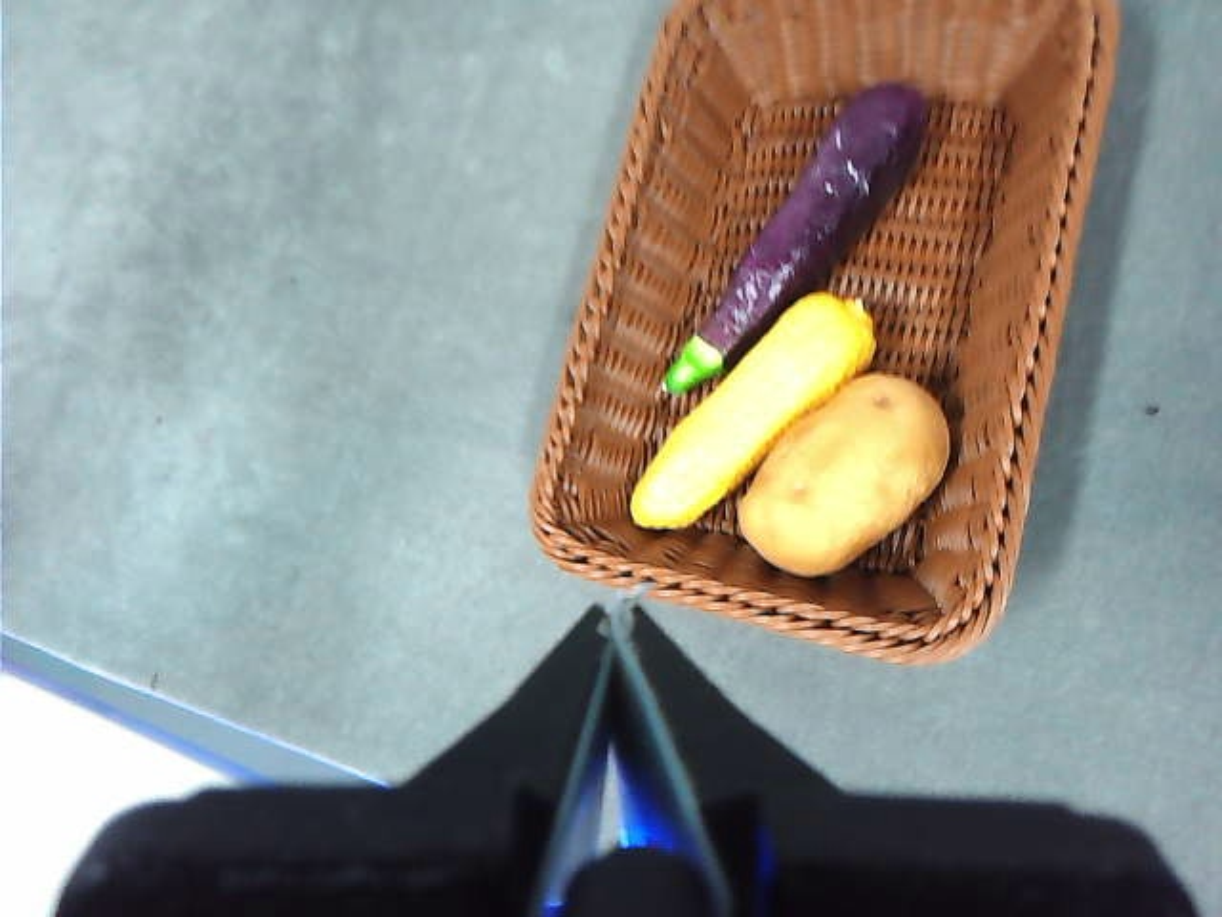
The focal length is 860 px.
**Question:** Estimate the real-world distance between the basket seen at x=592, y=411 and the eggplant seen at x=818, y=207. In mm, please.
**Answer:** 133 mm

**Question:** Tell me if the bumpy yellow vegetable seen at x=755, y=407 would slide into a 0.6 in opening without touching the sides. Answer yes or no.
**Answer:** No

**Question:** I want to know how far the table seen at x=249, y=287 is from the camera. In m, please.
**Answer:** 0.534 m

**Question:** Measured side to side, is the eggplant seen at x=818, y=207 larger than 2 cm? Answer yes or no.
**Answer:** Yes

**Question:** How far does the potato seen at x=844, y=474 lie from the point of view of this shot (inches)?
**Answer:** 12.9 in

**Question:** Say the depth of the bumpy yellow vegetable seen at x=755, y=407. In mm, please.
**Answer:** 361 mm

